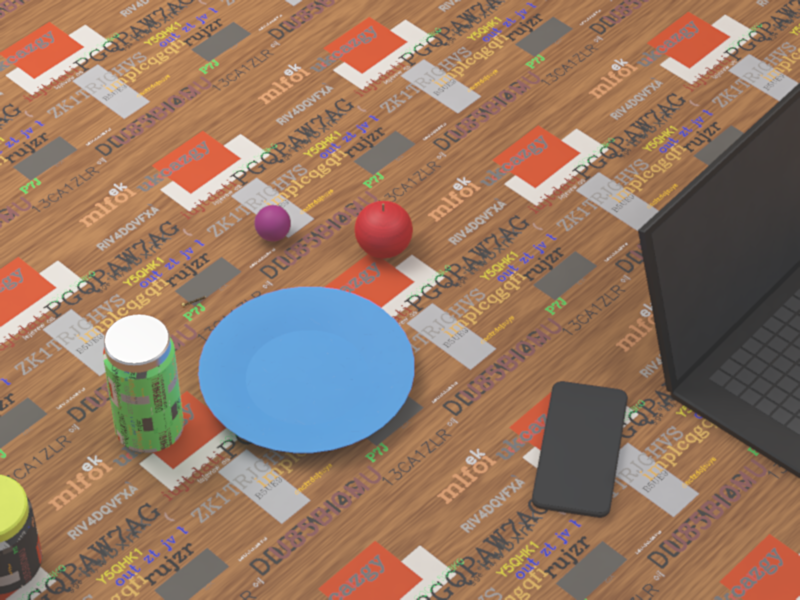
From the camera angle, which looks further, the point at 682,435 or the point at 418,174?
the point at 418,174

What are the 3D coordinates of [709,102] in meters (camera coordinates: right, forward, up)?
(0.356, 2.557, 0.227)

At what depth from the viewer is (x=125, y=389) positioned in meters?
2.146

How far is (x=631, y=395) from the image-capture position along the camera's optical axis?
227.0cm

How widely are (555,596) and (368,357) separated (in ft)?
1.127

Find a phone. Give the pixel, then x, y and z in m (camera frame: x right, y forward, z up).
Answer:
(580, 449), at (0.180, 2.213, -0.149)

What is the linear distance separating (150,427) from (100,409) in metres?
0.095

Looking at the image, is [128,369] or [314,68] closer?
[128,369]

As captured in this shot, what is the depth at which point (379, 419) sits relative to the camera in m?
2.229

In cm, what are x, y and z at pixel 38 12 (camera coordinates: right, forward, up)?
(-43.4, 266.8, 34.5)

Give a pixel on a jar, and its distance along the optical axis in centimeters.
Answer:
(143, 383), 213.7 centimeters

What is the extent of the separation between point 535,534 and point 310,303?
0.366 meters

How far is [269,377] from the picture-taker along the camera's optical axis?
228.3 centimetres

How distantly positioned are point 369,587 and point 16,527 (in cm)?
33.7

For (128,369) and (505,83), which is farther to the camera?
(505,83)

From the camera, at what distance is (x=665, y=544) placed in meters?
2.146

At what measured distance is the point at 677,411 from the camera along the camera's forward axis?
7.399ft

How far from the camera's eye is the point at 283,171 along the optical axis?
2487 millimetres

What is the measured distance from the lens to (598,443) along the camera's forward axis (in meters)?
2.218
